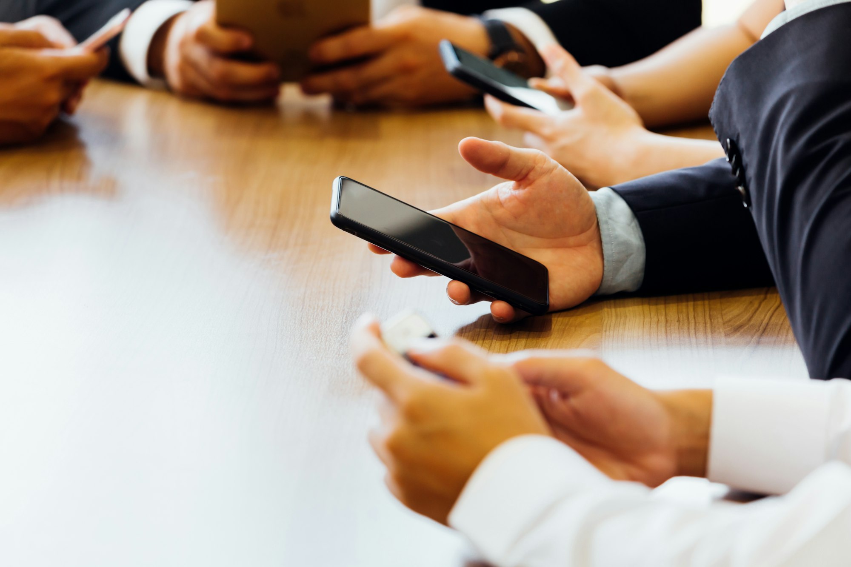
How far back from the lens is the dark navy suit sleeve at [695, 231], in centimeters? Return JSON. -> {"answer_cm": 80.4}
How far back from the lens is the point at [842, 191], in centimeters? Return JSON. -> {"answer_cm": 65.2}
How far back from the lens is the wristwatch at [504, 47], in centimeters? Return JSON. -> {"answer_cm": 121.5}
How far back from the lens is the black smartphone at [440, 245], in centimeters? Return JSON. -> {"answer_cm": 74.2}
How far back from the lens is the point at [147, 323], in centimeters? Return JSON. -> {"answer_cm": 74.6}
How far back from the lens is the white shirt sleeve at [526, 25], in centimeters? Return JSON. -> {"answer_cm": 123.7}
